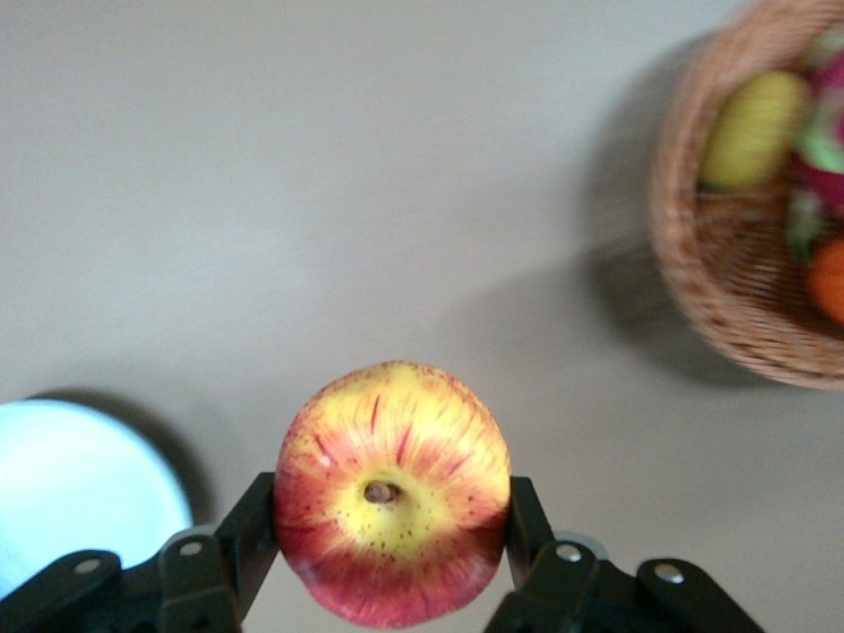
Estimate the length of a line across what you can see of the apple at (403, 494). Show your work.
True size ≈ 6.3 cm
Endpoints: (274, 486), (508, 502)
Size in the image = √((508 − 274)² + (502 − 486)²) = 235 px
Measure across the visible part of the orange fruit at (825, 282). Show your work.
True size ≈ 4.4 cm
Endpoints: (825, 243), (825, 314)
Size in the image = 314 − 243 = 71 px
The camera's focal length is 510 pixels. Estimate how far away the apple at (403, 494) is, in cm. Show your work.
Distance = focal length × true size ÷ size in the image = 510 × 6.3 ÷ 235 = 13.7 cm
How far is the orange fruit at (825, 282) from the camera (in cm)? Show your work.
Distance = focal length × true size ÷ size in the image = 510 × 4.4 ÷ 71 = 31.6 cm
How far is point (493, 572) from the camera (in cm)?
13.7
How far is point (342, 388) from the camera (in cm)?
13.9
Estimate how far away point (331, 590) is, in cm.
13.1
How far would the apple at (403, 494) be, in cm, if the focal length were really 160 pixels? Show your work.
Distance = focal length × true size ÷ size in the image = 160 × 6.3 ÷ 235 = 4.3 cm
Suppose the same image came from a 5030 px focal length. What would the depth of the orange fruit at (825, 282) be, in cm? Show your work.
Distance = focal length × true size ÷ size in the image = 5030 × 4.4 ÷ 71 = 311.7 cm
